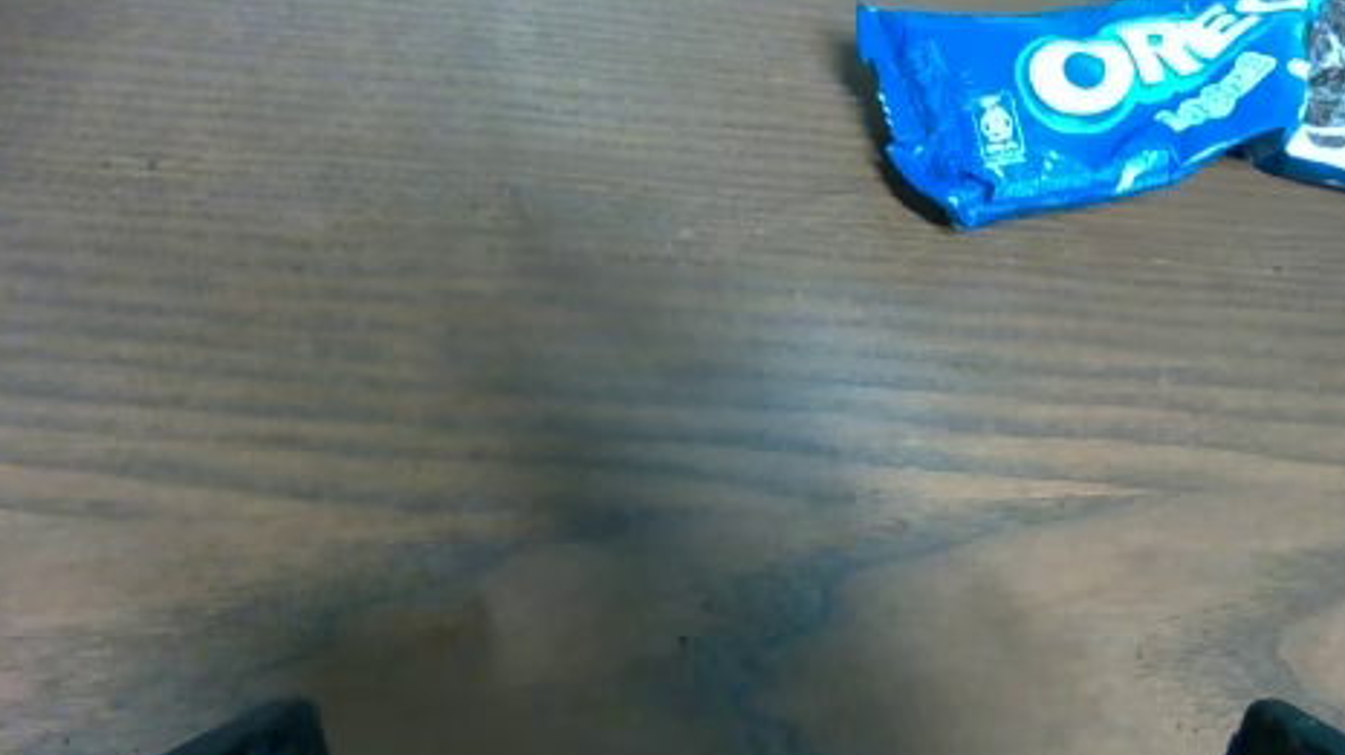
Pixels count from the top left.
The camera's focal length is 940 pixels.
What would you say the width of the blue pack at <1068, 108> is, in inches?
Roughly 1.9 in.
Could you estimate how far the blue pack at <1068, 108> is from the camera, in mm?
Roughly 216 mm.
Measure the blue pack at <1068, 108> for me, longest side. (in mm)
Roughly 101 mm.
